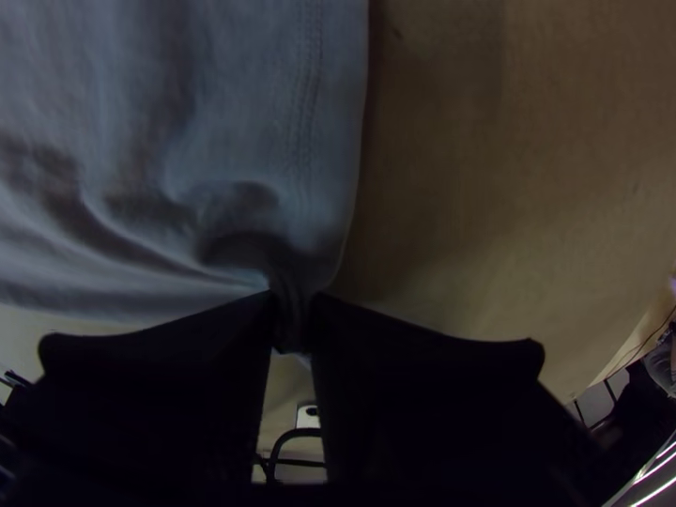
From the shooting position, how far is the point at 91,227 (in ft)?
0.276

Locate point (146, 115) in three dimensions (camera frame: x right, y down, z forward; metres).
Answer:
(-0.049, -0.035, 0.067)

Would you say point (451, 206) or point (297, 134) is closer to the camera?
point (297, 134)

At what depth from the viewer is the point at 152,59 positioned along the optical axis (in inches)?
2.29

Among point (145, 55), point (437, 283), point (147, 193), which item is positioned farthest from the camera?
point (437, 283)

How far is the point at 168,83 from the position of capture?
0.208 feet

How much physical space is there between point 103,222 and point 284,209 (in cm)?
6.0

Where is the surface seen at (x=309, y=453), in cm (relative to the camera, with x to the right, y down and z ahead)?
(-1.7, 16.7, 23.1)

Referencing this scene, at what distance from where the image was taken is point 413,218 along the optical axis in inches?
4.11

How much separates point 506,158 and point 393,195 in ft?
0.137

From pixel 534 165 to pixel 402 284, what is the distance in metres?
0.067

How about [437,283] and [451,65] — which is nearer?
[451,65]

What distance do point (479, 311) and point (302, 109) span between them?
0.117 meters

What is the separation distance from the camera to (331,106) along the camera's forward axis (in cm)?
7.2

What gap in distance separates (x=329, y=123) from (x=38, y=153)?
9.3 centimetres

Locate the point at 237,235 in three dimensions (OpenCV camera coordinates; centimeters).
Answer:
(-2.9, -0.5, 9.1)

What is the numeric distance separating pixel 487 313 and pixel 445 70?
109 mm

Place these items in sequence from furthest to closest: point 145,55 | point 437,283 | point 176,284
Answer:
point 437,283 > point 176,284 > point 145,55

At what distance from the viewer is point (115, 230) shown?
0.086 m

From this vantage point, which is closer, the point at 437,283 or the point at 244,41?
the point at 244,41

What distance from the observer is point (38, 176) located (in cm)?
6.9

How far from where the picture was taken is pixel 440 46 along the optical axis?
72 millimetres

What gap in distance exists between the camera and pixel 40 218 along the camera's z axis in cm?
7.6
